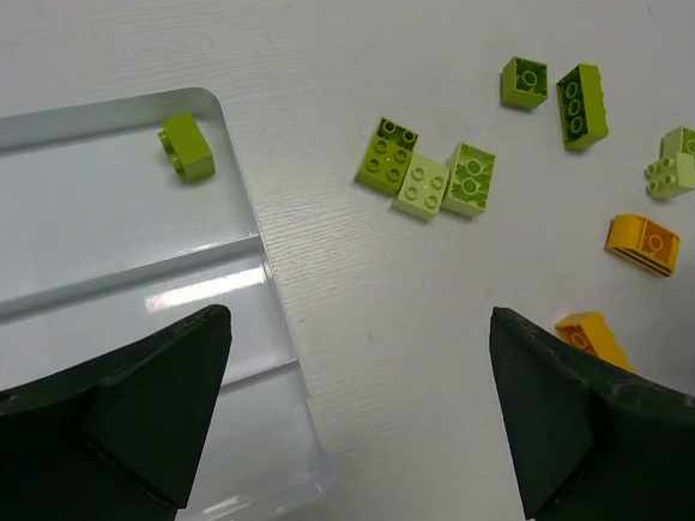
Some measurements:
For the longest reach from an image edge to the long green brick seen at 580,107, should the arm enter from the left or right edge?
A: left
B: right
A

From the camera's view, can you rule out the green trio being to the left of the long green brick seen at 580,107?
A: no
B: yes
A

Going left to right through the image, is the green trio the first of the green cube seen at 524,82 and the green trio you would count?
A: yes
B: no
A

